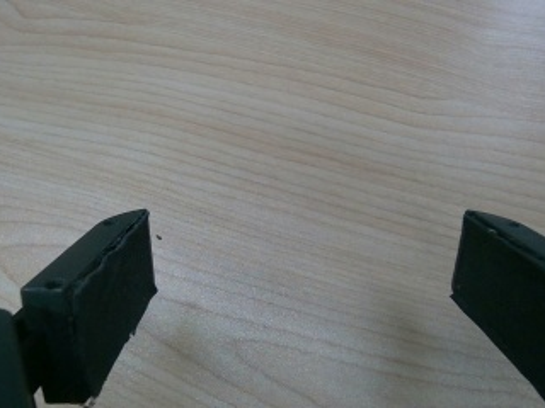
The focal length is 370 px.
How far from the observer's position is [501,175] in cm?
14.3

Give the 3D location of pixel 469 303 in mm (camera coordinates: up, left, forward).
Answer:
(-24, -46, 87)

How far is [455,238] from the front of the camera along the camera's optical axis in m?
0.13

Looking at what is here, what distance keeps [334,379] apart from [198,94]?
0.416 feet

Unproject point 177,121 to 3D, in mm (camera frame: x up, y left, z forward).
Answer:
(35, 40, 156)

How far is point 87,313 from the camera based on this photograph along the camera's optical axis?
0.06 metres

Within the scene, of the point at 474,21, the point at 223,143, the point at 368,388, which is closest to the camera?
the point at 368,388

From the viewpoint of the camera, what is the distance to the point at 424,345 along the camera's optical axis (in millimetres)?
110

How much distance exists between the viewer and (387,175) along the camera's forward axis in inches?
5.61

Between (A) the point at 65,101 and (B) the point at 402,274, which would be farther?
(A) the point at 65,101

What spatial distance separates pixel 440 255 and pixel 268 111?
8.9cm

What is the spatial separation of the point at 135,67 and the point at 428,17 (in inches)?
6.07

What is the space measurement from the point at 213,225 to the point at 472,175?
100mm

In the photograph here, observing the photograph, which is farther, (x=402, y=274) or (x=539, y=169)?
(x=539, y=169)

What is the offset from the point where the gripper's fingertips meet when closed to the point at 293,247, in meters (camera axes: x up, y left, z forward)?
(-0.008, 0.001, 0.014)

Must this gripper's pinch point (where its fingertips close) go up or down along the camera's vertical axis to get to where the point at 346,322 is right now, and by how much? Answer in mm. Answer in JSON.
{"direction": "down", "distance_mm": 30}

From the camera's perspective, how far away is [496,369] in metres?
0.11

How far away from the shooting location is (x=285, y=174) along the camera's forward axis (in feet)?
0.47

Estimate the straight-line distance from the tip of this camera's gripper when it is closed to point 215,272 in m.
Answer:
0.03

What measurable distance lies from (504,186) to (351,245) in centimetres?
6.6

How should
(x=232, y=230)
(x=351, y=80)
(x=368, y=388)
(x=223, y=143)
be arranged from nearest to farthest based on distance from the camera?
(x=368, y=388)
(x=232, y=230)
(x=223, y=143)
(x=351, y=80)

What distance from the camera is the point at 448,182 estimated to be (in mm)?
141

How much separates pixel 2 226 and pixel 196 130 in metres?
0.08

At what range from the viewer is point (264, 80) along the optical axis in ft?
0.56

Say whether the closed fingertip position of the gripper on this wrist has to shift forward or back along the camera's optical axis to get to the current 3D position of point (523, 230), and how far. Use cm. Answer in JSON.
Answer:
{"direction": "back", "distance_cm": 3.6}

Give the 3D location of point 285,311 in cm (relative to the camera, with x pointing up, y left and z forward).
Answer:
(-3.4, -0.4, 11.5)

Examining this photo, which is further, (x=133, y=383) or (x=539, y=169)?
(x=539, y=169)
